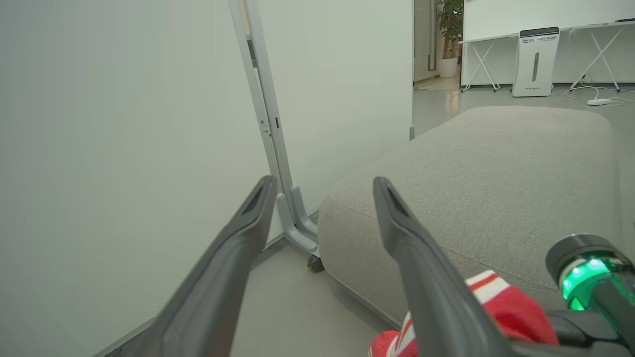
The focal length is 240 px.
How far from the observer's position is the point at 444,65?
13.372 feet

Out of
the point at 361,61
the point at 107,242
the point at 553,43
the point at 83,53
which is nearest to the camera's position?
the point at 83,53

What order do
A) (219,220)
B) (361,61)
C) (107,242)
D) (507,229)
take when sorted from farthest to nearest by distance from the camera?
(361,61) > (219,220) > (107,242) > (507,229)

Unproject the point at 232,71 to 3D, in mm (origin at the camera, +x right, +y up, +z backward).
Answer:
(-239, 283, -682)

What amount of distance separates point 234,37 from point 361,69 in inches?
22.31

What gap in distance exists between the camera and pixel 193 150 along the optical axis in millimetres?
647

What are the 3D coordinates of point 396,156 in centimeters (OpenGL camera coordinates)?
(22.4, 4.1, -69.4)

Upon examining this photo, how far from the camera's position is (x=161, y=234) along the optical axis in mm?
627

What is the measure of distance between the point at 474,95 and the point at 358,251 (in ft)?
10.451

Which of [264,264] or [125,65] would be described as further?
[264,264]

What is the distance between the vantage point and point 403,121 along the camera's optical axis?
1.362 meters

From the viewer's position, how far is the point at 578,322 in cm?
11.2

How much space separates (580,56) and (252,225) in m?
3.780

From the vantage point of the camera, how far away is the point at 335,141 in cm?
102.0

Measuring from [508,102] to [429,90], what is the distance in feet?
4.365

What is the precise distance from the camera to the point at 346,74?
0.987m

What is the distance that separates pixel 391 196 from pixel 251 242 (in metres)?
0.055

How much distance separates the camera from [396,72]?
1.228 m

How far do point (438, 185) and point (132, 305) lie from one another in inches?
31.63

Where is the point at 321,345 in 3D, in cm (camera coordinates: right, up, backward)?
(0.9, -43.2, -59.4)

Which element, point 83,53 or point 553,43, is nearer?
point 83,53

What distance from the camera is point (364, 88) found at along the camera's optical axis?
3.550ft

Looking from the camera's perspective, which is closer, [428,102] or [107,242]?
[107,242]
